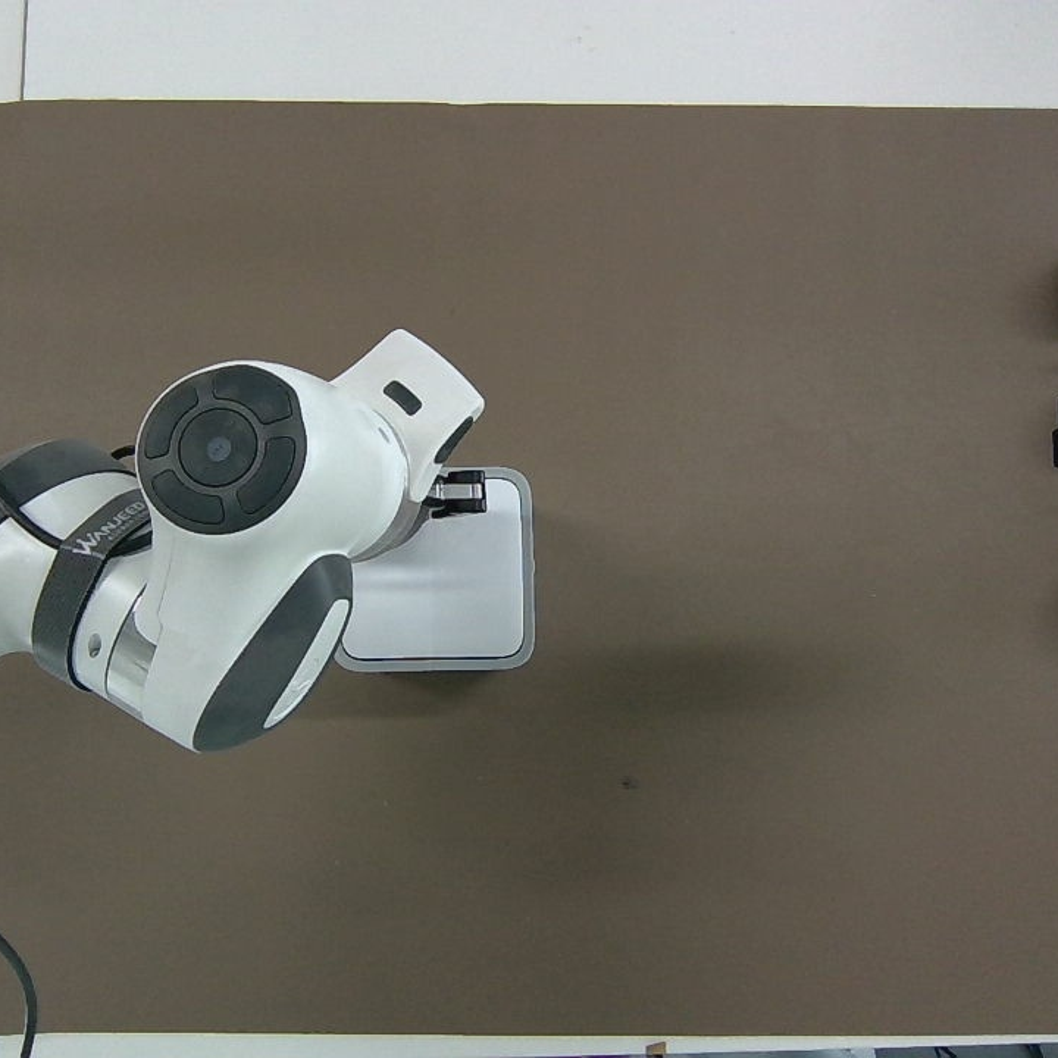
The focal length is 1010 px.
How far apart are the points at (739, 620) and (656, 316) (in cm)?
27.2
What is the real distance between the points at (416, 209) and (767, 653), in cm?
48.9
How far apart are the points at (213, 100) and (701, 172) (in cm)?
43.9
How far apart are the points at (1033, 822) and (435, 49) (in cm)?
84.1
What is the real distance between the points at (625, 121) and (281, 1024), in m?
0.82
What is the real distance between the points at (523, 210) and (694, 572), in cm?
34.9
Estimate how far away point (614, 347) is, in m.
0.88
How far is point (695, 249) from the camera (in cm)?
88.4
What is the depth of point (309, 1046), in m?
0.81
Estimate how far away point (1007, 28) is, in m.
0.91
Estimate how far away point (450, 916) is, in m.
0.82
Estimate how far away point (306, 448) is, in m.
0.40
